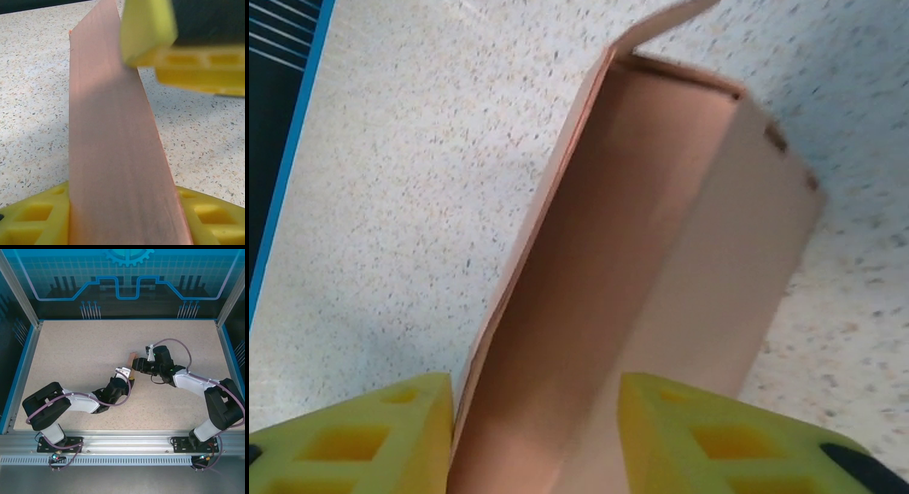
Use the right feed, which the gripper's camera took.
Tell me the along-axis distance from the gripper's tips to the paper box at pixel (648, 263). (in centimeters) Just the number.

1.7

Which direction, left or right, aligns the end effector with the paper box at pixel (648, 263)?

right

